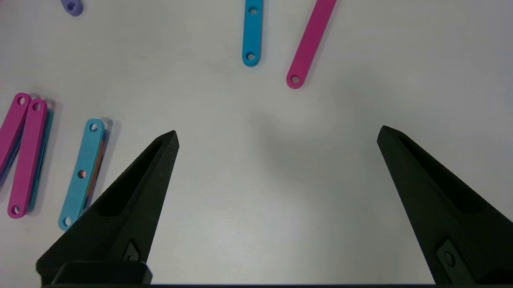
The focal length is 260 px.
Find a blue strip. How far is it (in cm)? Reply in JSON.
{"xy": [251, 41], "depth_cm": 26.6}
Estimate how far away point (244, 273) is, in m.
0.248
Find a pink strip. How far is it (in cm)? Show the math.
Location: (36, 114)
Edge pixels: (16, 218), (39, 99)
Size in pixels = sqrt((39 - 16)^2 + (218 - 99)^2) = 121 px
Real size: about 12.8 cm
Distance = focal length * real size / size in pixels = 260 * 12.8 / 121 = 27.5 cm
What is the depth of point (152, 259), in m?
0.260
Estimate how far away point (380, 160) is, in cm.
24.7
